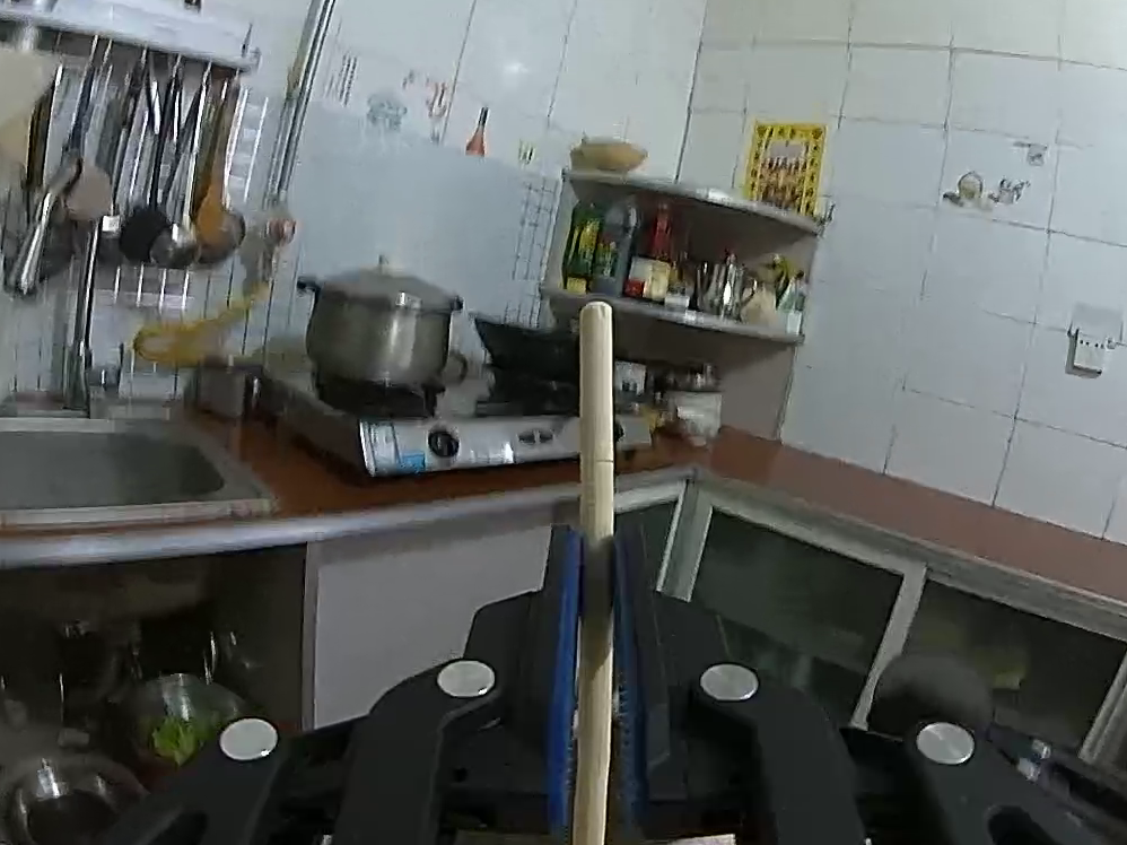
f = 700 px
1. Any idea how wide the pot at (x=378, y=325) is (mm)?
235
